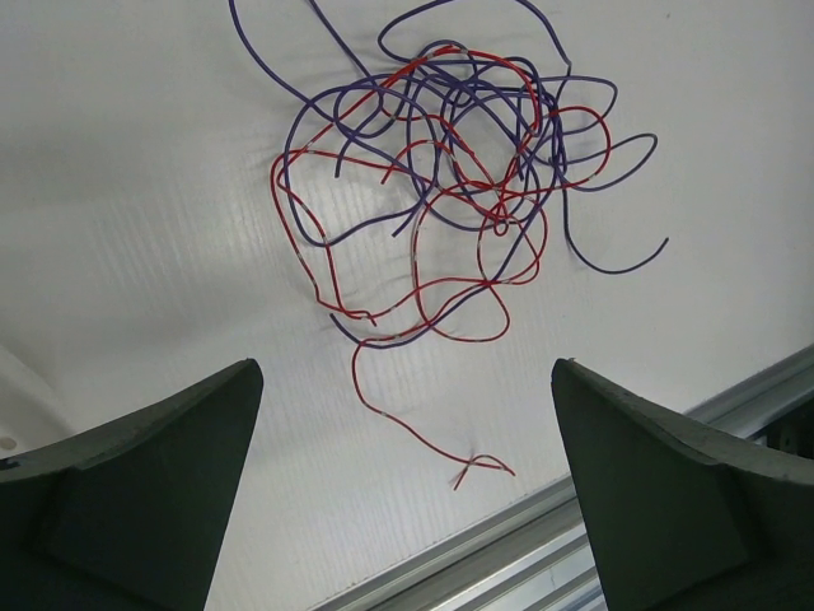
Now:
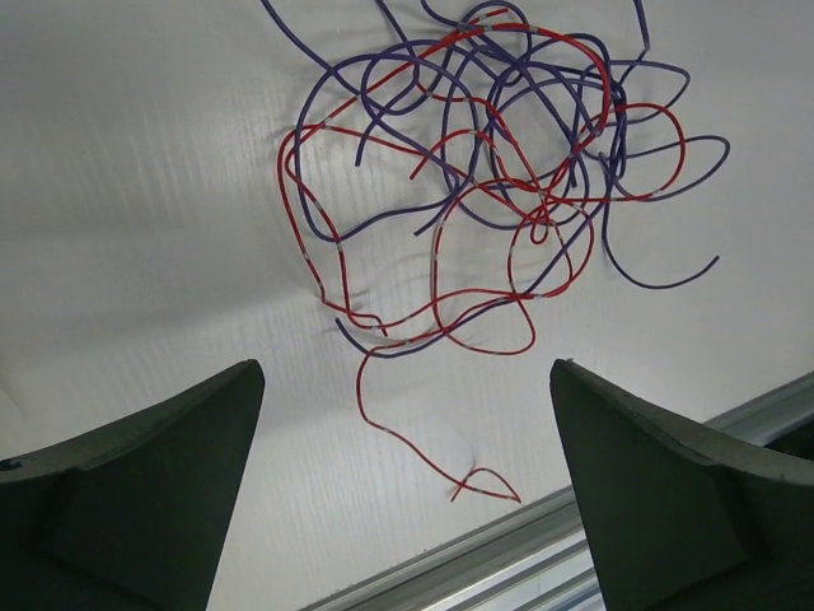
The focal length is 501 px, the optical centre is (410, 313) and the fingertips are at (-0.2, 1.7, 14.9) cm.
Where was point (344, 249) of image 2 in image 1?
[333, 253]
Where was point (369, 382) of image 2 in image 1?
[365, 371]
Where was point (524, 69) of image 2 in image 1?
[470, 90]
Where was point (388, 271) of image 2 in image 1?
[374, 272]
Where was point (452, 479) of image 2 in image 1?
[455, 462]
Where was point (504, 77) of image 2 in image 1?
[452, 96]
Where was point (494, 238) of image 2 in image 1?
[464, 239]
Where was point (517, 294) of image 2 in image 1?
[488, 281]
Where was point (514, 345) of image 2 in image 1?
[492, 331]
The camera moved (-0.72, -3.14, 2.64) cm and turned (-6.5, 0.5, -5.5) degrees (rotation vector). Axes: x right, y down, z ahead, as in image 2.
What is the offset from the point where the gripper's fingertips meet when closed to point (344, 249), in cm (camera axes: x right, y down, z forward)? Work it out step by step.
Match in image 1: (333, 253)
Lens distortion: small
With the camera's turn undone = (333, 253) rotated by (6.5, -0.5, 5.5) degrees = (336, 187)
Parallax in y = 187 − 249 = -62 px
Pixels from centre = 187 − 313 = -126 px
Depth = (focal length × move down − pixels from centre × move ahead) ÷ parallax = (501 × (-3.14) − (-126) × 2.64) ÷ (-62) = (-1573.14 − (-332.64)) ÷ (-62) = -1240.5 ÷ (-62) = 20.0 cm
Right of the camera = (x − centre x) × depth ÷ focal length = (344 − 410) × 20.0 ÷ 501 = -2.6 cm
Down from the camera = (y − centre y) × depth ÷ focal length = (249 − 313) × 20.0 ÷ 501 = -2.6 cm
From the fingertips = (right, down, depth) − fingertips = (-2.6, -2.6, 20.0) − (-0.2, 1.7, 14.9) = (-2.4, -4.3, 5.1) cm
If I closed now, would that point be between the fingertips? no
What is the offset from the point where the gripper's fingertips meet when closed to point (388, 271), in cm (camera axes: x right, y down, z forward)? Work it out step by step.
Match in image 1: (374, 272)
Lens distortion: small
With the camera's turn undone = (374, 272) rotated by (6.5, -0.5, 5.5) degrees = (376, 210)
Parallax in y = 210 − 271 = -61 px
Pixels from centre = 210 − 313 = -103 px
Depth = (focal length × move down − pixels from centre × move ahead) ÷ parallax = (501 × (-3.14) − (-103) × 2.64) ÷ (-61) = (-1573.14 − (-271.92)) ÷ (-61) = -1301.22 ÷ (-61) = 21.3 cm
Right of the camera = (x − centre x) × depth ÷ focal length = (388 − 410) × 21.3 ÷ 501 = -0.9 cm
Down from the camera = (y − centre y) × depth ÷ focal length = (271 − 313) × 21.3 ÷ 501 = -1.8 cm
From the fingertips = (right, down, depth) − fingertips = (-0.9, -1.8, 21.3) − (-0.2, 1.7, 14.9) = (-0.7, -3.5, 6.4) cm
If I closed now, would that point be between the fingertips? no
